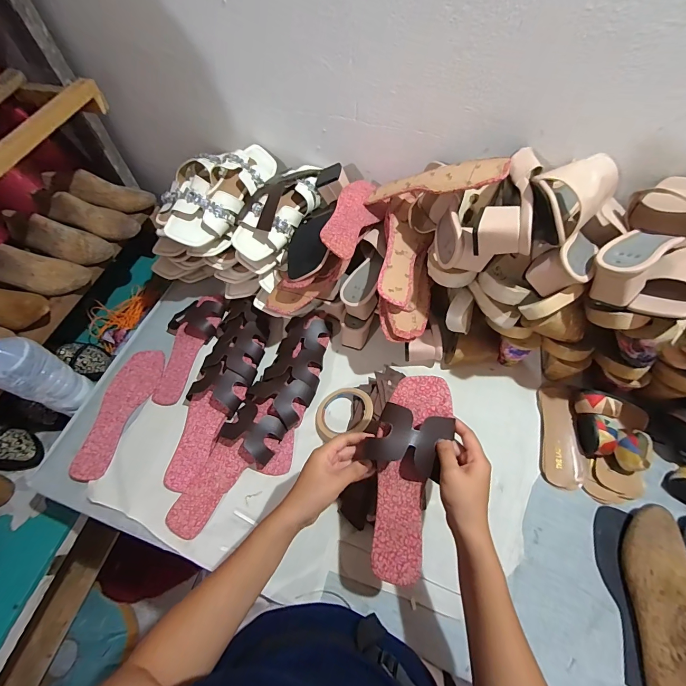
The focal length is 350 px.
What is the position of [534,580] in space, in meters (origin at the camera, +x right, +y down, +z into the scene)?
(0.268, 0.334, 0.497)

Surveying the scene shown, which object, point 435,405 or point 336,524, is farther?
point 336,524

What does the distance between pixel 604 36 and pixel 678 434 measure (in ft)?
1.93

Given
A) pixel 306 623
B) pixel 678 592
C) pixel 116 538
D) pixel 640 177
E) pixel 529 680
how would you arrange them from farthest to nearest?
pixel 116 538, pixel 640 177, pixel 678 592, pixel 306 623, pixel 529 680

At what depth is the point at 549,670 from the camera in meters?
0.45

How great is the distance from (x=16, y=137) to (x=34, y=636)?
1.20 metres

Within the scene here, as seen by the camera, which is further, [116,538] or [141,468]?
[116,538]

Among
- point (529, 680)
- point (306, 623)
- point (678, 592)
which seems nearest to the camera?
point (529, 680)

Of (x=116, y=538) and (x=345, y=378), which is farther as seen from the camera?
(x=116, y=538)

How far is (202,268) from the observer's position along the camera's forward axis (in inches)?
30.16

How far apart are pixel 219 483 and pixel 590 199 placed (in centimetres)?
64.3

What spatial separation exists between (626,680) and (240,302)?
2.625ft

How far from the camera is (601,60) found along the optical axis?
1.449ft

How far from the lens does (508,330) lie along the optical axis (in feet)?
1.79

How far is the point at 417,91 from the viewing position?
53.5 cm

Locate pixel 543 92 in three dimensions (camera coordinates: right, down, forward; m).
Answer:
(0.276, -0.346, 0.485)

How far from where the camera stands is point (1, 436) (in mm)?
707

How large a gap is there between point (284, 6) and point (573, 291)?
577mm

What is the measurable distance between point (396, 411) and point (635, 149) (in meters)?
0.51

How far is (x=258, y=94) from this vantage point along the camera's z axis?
618 millimetres

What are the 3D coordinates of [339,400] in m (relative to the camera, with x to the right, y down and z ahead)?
(-0.008, 0.104, 0.627)

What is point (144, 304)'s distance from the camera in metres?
0.90

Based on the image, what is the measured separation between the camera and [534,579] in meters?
0.50
